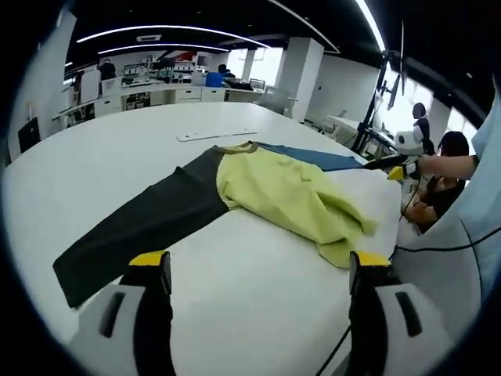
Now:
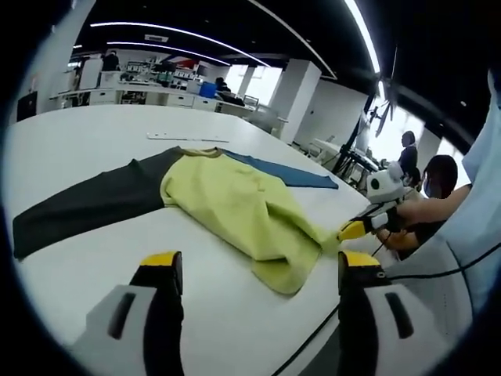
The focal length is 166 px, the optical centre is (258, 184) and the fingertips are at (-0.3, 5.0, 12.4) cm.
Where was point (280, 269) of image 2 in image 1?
[340, 248]
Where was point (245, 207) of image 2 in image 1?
[300, 199]
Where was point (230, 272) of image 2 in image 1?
[301, 258]
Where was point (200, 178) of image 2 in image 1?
[251, 177]
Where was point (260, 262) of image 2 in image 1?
[324, 245]
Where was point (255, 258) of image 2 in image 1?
[321, 243]
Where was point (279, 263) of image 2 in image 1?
[339, 243]
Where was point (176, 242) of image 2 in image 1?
[253, 243]
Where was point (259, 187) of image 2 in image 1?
[302, 177]
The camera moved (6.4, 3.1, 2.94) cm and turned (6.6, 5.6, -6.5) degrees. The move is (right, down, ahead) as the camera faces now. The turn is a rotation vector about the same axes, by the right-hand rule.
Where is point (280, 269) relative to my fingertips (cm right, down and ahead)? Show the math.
In image 1: (340, 248)
Lens distortion: too large to triangulate
Depth ≈ 17.7 cm
Right of the camera ≈ 2.6 cm
Down from the camera ≈ 10.2 cm
From the fingertips = (right, down, depth) - fingertips = (2.6, 10.2, 17.7) - (-0.3, 5.0, 12.4) = (2.9, 5.2, 5.3) cm
Between the fingers? no
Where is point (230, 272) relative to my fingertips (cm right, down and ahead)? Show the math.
In image 1: (301, 258)
Lens distortion: too large to triangulate
Depth ≈ 17.2 cm
Right of the camera ≈ -3.3 cm
Down from the camera ≈ 10.4 cm
From the fingertips = (right, down, depth) - fingertips = (-3.3, 10.4, 17.2) - (-0.3, 5.0, 12.4) = (-3.0, 5.4, 4.8) cm
Between the fingers? no
